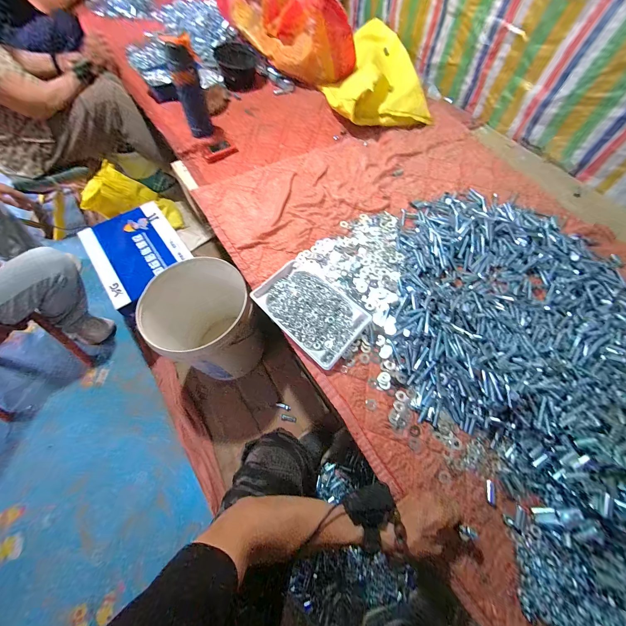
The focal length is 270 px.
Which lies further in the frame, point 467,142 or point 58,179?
point 58,179

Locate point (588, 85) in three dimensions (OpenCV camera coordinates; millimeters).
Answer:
(662, -545, 651)

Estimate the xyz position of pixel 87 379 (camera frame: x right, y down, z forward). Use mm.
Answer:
(-811, 239, 975)

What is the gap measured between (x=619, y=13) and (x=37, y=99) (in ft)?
5.169

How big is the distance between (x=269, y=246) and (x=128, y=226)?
63.5cm

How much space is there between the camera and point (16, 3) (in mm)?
1145

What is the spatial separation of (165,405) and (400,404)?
32.02 inches

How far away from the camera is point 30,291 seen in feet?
2.454

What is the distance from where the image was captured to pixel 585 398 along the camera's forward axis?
0.494 meters

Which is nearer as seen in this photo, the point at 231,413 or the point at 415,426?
the point at 415,426

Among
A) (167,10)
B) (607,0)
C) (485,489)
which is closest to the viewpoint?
(485,489)

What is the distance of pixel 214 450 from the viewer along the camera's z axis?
2.909 ft

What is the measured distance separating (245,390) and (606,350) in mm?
959

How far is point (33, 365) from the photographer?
3.208 ft

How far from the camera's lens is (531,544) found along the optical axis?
436mm

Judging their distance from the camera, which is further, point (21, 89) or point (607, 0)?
point (21, 89)

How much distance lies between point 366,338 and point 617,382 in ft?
1.493

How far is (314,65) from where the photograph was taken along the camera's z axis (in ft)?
2.982

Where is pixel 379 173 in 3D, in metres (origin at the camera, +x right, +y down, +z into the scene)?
(0.197, -0.414, 0.804)

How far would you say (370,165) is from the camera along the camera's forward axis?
2.680ft

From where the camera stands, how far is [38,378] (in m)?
0.966

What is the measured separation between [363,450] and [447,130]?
1.000m

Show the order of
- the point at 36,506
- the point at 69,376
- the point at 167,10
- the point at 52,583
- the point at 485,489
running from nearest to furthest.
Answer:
the point at 485,489
the point at 52,583
the point at 36,506
the point at 69,376
the point at 167,10
